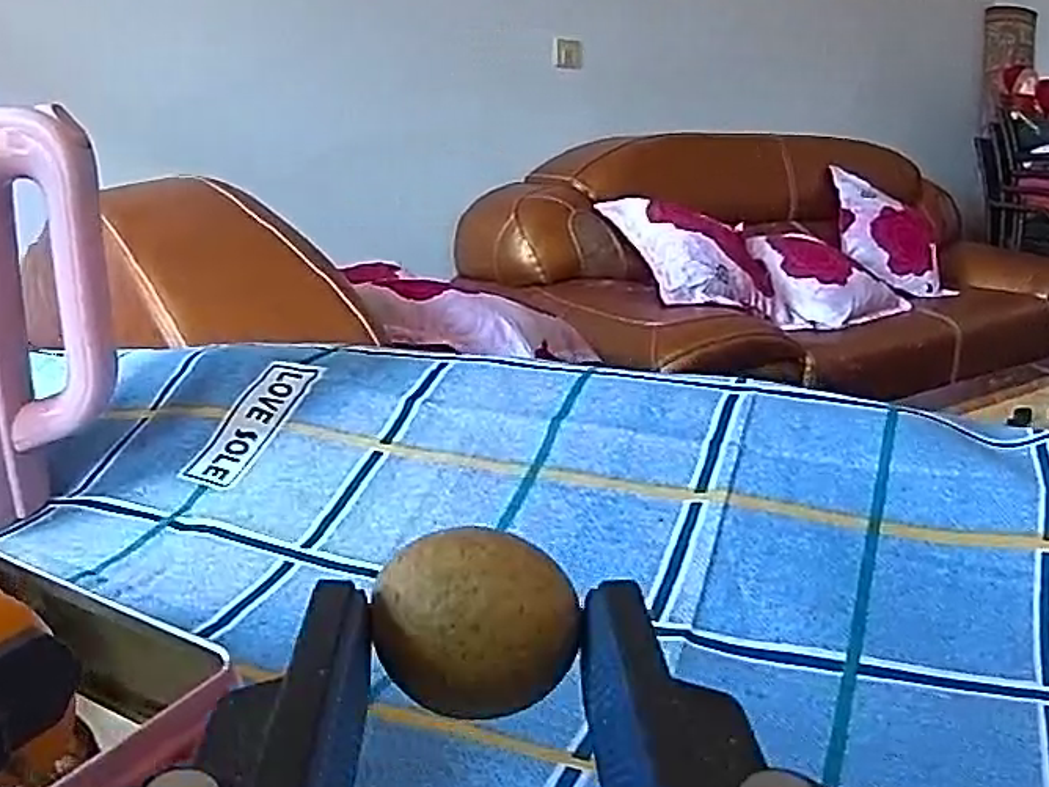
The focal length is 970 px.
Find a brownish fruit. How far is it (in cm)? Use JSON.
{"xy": [476, 641], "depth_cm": 11.2}
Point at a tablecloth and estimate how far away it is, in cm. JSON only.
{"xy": [1004, 691], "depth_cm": 28.9}
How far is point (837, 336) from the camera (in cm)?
230.8
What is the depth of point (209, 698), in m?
0.245
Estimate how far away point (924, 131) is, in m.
3.697
